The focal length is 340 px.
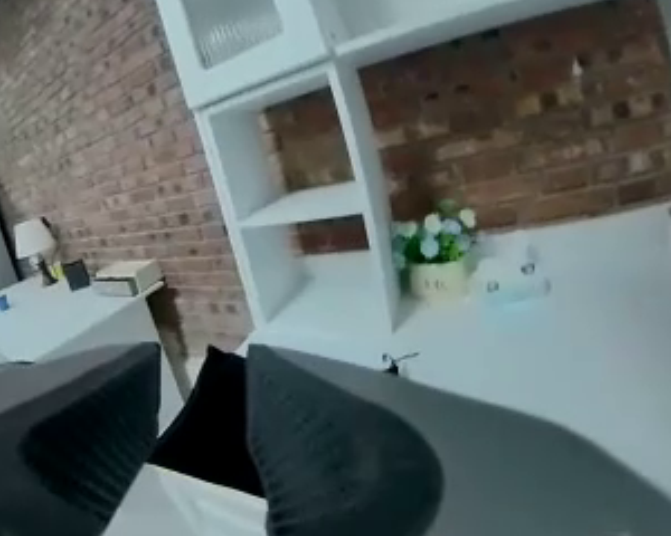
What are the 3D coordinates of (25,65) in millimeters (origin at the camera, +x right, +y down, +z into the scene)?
(-1474, -954, 969)

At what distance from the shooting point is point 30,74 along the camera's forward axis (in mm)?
984

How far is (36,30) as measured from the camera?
0.87m

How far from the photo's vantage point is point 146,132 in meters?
0.98

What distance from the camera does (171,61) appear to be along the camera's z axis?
838 millimetres

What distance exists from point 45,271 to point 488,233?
187.8cm

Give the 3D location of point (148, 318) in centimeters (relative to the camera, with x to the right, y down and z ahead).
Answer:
(-67.6, 22.0, 115.5)

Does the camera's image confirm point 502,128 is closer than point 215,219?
Yes

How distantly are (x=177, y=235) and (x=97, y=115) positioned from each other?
24.04 inches

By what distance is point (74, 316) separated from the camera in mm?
970

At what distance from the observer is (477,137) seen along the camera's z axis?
2.555ft

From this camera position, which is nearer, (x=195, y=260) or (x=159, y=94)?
(x=159, y=94)

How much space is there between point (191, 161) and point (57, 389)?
1076mm

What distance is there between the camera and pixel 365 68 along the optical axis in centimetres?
75.4

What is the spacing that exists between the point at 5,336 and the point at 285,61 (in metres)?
1.25

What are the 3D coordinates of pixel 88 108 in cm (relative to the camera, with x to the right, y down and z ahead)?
(-96.8, -62.1, 99.3)

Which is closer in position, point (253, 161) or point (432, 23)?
point (432, 23)

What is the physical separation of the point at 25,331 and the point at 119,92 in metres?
0.96

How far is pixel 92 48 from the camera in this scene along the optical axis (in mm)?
864

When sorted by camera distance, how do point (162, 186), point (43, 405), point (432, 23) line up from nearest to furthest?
point (43, 405) → point (432, 23) → point (162, 186)

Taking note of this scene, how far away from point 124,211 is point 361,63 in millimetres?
1082

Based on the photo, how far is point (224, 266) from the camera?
1.14 m

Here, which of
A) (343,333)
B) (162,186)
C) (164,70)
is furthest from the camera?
(162,186)
